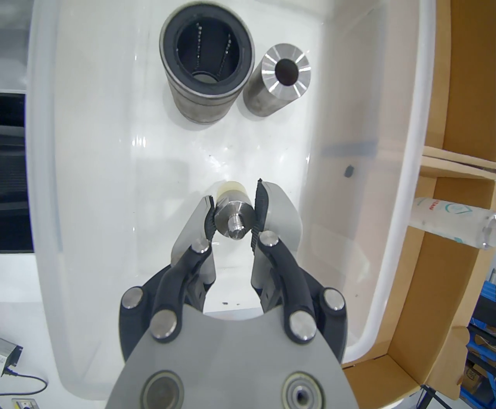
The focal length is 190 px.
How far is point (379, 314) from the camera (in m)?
0.12
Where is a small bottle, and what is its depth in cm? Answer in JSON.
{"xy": [443, 225], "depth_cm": 18.4}
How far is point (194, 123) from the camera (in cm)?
16.7
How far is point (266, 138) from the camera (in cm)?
18.4
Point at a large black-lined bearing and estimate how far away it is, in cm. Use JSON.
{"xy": [207, 54], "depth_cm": 12.4}
